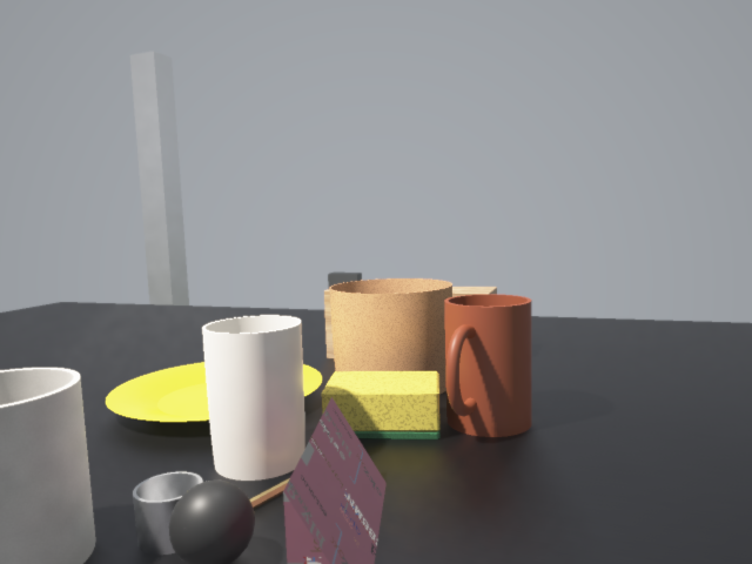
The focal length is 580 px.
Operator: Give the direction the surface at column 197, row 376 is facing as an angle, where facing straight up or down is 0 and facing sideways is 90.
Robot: 18 degrees
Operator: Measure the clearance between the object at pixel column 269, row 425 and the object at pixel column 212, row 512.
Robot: 72 millimeters
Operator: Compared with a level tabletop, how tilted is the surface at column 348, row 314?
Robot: 89 degrees
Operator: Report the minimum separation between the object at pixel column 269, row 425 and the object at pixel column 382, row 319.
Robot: 114 millimeters
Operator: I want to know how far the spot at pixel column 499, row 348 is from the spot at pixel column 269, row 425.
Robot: 183 millimeters
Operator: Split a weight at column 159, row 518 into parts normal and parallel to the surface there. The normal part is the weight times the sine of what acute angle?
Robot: 1 degree
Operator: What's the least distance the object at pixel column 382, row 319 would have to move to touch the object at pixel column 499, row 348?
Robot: 43 millimeters
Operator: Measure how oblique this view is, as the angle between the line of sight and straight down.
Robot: 83 degrees
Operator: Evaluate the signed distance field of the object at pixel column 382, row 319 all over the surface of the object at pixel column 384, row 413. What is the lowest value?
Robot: 30 millimeters
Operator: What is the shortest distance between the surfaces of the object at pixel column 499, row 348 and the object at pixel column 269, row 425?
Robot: 105 millimeters
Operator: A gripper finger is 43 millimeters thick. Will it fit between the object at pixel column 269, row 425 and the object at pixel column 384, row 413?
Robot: No
